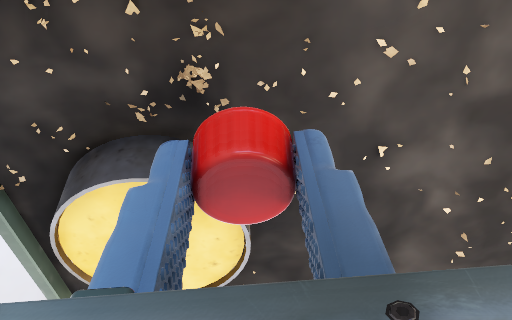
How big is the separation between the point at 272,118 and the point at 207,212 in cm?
3.7

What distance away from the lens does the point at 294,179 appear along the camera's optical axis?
0.485 feet

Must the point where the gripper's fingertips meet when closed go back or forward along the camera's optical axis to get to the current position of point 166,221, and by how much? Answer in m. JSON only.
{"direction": "back", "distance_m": 0.046}

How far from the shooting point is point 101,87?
7.89 inches

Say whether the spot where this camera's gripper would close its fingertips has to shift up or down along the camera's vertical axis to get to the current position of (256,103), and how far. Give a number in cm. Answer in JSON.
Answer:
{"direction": "up", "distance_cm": 2.5}

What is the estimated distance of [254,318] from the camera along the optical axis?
7.0 cm

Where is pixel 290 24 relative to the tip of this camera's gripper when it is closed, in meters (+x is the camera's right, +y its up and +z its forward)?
(0.018, 0.053, 0.021)

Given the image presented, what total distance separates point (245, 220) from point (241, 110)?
3.6 cm

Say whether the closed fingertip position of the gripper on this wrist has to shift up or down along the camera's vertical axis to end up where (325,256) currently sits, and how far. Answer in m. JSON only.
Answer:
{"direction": "down", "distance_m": 0.020}

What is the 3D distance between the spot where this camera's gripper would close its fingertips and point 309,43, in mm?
60

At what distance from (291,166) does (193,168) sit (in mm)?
30

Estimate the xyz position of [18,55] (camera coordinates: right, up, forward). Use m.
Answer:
(-0.094, 0.041, 0.189)

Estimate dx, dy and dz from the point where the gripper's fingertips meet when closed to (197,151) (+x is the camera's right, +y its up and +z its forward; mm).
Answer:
(-14, 3, -14)

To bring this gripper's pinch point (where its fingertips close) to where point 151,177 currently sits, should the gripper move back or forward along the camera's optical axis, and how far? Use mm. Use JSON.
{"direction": "back", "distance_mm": 25}

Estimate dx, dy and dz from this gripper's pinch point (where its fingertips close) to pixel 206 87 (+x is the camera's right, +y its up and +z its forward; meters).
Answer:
(-0.017, 0.031, 0.037)

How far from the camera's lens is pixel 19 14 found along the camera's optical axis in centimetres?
17.7

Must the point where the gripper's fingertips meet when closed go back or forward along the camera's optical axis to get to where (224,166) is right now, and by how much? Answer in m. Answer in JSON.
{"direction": "back", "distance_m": 0.022}

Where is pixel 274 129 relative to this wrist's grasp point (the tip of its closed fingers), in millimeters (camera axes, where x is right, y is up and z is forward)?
(10, 10, -13)

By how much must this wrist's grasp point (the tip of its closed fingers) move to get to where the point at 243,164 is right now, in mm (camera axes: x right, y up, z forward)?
(1, -1, -22)

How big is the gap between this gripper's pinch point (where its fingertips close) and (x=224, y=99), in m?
0.051
